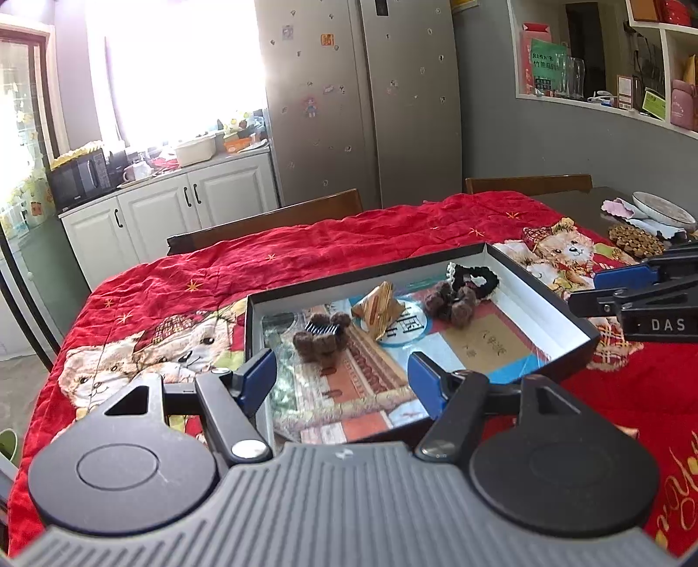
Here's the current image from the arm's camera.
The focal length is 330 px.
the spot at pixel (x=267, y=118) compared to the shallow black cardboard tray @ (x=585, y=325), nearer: The shallow black cardboard tray @ (x=585, y=325)
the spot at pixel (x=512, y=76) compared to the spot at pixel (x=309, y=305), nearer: The spot at pixel (x=309, y=305)
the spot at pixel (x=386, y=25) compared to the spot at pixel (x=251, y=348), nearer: The spot at pixel (x=251, y=348)
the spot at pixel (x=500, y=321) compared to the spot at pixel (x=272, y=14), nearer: The spot at pixel (x=500, y=321)
